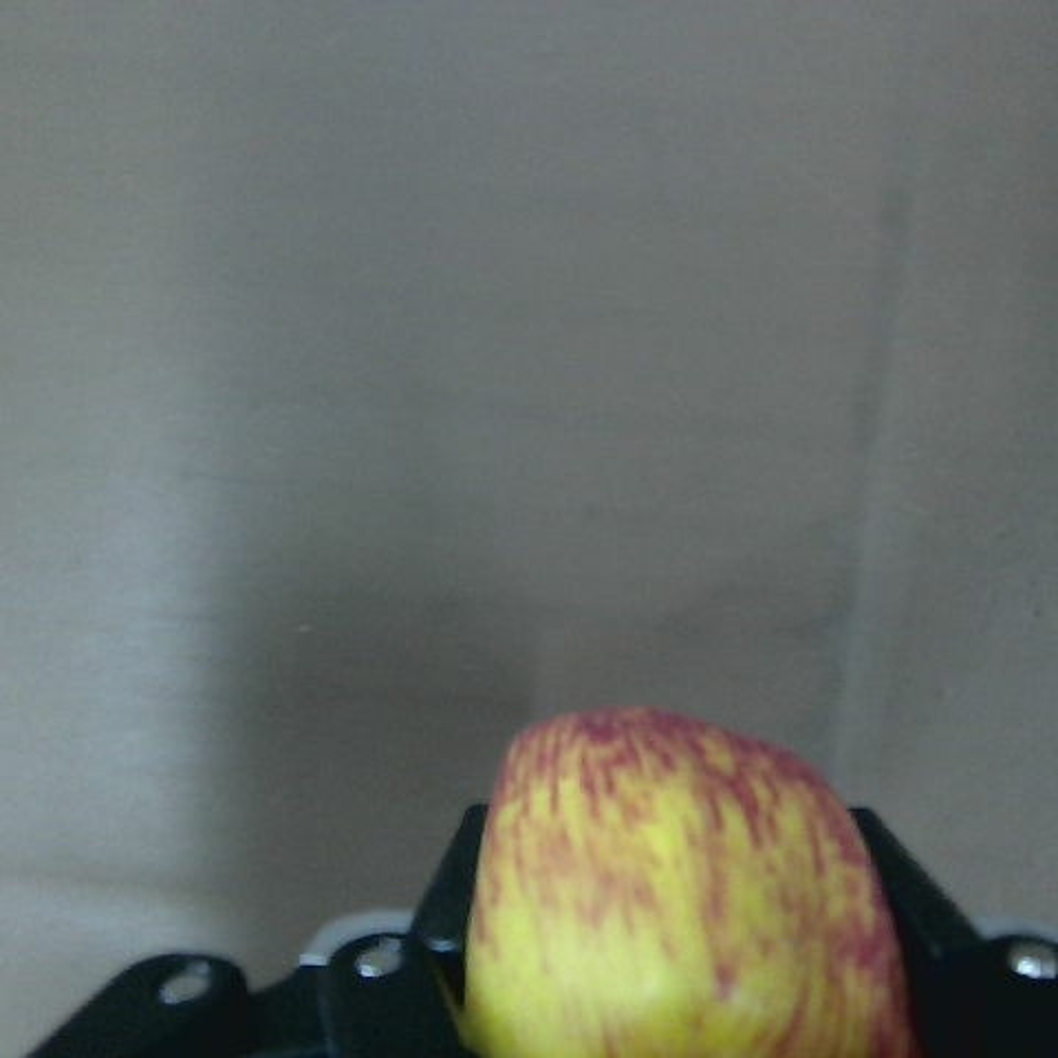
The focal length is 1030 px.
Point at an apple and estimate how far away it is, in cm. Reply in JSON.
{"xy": [679, 902], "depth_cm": 11.0}
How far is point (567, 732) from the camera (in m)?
0.13
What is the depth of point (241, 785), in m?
0.22
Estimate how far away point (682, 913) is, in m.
0.11
